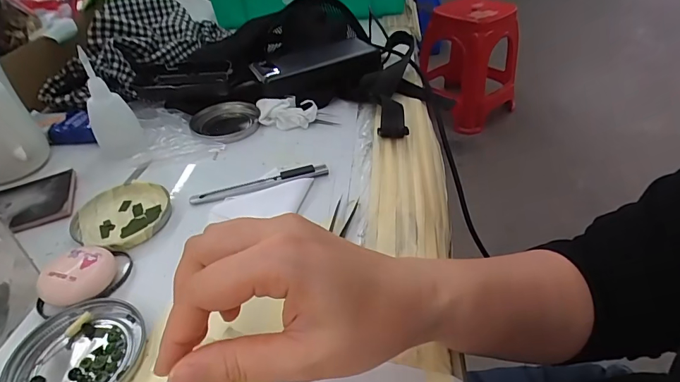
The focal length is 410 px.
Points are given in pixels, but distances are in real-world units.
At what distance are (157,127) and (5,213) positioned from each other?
0.164 m

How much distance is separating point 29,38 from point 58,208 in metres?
0.305

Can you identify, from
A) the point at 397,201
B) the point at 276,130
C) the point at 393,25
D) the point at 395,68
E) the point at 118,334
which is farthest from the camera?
the point at 393,25

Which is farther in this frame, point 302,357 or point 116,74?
point 116,74

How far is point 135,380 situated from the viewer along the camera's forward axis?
245 millimetres

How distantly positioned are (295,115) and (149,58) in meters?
0.217

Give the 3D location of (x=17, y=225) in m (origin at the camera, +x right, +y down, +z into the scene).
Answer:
(-0.274, 0.030, 0.349)

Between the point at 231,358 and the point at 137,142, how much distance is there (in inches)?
13.49

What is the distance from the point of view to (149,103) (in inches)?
19.66

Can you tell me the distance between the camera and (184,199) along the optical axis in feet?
1.228

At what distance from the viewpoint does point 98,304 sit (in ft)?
0.926

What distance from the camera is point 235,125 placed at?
54.2cm

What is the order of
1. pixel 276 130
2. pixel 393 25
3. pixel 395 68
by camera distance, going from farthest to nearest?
pixel 393 25, pixel 395 68, pixel 276 130

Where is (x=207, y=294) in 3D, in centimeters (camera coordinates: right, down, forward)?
(-5.5, 4.3, 17.1)

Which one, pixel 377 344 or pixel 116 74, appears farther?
pixel 116 74

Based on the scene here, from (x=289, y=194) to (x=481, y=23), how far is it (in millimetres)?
1727

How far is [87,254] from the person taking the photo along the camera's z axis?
0.972 feet

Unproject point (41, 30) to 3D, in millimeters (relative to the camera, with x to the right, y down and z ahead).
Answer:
(-391, -210, 538)

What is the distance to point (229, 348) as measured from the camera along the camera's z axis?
0.177 metres

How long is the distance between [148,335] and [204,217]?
0.111m

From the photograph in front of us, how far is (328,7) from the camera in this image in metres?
0.559

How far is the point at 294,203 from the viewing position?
0.361 m

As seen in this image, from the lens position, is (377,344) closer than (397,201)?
Yes
